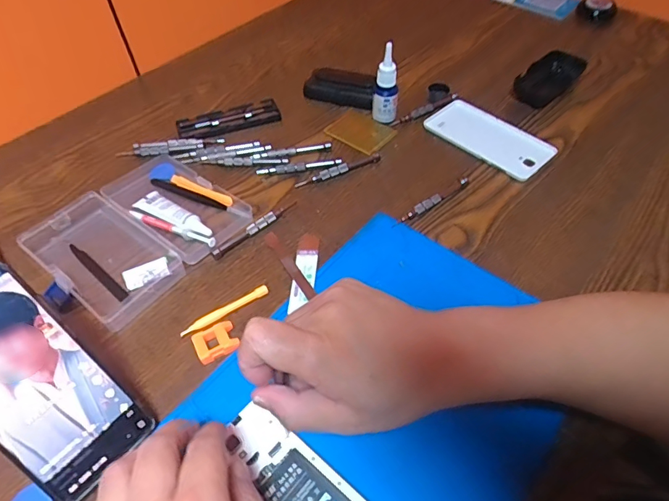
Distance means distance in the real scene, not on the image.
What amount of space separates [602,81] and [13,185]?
0.78 meters

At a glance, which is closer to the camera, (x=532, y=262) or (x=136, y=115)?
(x=532, y=262)

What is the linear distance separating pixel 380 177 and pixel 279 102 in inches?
7.64

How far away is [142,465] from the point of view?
24.4 centimetres

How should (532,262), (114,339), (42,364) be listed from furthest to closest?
(532,262)
(114,339)
(42,364)

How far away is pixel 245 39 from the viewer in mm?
704

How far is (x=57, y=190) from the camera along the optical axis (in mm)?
515

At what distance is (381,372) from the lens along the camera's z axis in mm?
249

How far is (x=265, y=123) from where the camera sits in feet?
1.88

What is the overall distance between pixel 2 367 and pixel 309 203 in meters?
0.30

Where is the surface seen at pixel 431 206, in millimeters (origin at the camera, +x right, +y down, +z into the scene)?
(101, -46, 472)

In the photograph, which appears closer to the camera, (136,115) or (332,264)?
(332,264)

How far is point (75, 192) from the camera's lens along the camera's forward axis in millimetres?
509

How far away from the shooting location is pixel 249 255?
443 mm

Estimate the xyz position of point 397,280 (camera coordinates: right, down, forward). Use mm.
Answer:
(59, 28, 425)

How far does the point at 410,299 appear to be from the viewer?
1.365ft

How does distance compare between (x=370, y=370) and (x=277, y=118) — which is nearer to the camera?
(x=370, y=370)

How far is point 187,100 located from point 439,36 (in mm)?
414

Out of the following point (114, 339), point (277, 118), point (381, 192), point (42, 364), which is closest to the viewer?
point (42, 364)

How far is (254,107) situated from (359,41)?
0.25 m

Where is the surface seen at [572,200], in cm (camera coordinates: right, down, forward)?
(24.9, -5.3, 47.3)

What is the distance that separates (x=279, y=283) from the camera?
1.374 ft

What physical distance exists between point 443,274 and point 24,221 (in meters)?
0.44
